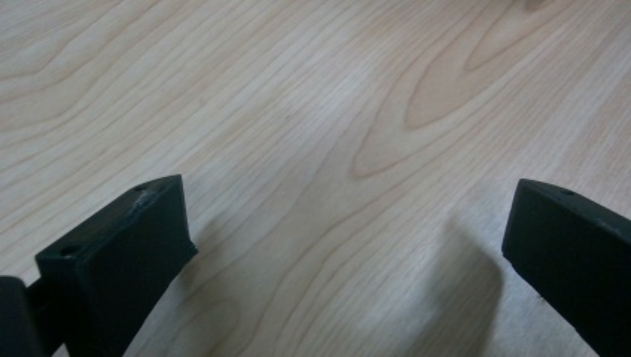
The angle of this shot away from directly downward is 24 deg.
